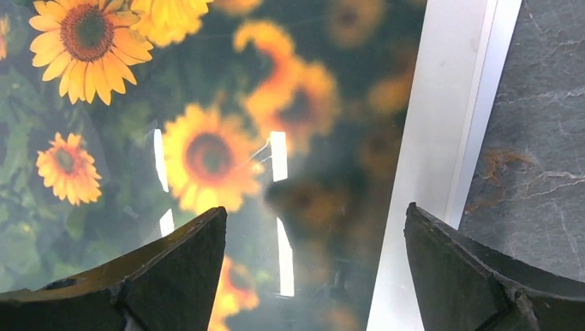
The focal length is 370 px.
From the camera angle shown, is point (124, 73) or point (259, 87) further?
point (124, 73)

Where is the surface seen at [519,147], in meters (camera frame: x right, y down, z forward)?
(0.089, -0.007, 0.138)

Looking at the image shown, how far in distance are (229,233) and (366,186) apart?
2.84 inches

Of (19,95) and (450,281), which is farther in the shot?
(19,95)

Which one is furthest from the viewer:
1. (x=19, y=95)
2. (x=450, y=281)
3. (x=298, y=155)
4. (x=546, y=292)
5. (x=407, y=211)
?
(x=19, y=95)

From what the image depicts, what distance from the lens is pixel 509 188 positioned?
0.463 feet

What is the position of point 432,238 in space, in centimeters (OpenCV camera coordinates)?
(4.3, 2.2, 11.0)

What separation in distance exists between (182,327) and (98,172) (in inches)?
5.30

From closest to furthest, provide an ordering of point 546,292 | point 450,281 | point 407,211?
1. point 546,292
2. point 450,281
3. point 407,211

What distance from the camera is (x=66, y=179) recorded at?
215mm

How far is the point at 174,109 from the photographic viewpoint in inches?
7.32

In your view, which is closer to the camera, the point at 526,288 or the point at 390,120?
the point at 526,288

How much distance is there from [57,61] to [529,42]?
0.226 metres

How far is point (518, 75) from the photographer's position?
136 millimetres

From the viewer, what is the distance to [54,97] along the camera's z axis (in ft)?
0.690

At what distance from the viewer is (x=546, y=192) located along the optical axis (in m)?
0.137

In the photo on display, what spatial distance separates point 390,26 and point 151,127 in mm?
124

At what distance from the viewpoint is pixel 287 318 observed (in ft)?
0.587

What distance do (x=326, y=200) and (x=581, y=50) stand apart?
0.113 m

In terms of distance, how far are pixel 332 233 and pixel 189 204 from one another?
74 mm

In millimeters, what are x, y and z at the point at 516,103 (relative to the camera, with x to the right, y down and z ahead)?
(87, -24, 137)

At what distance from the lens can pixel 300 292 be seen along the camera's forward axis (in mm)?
175

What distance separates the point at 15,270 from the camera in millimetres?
238
